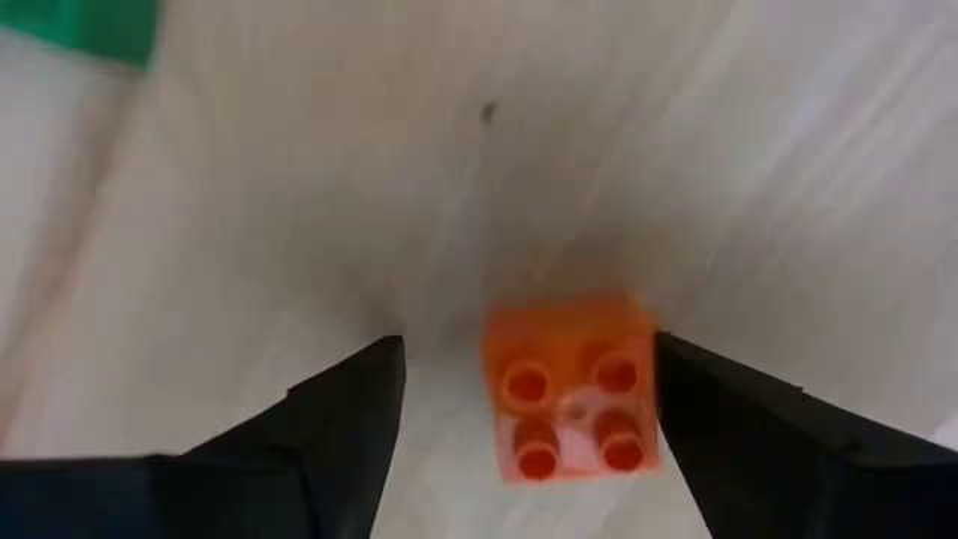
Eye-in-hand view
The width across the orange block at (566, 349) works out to 29 millimeters.
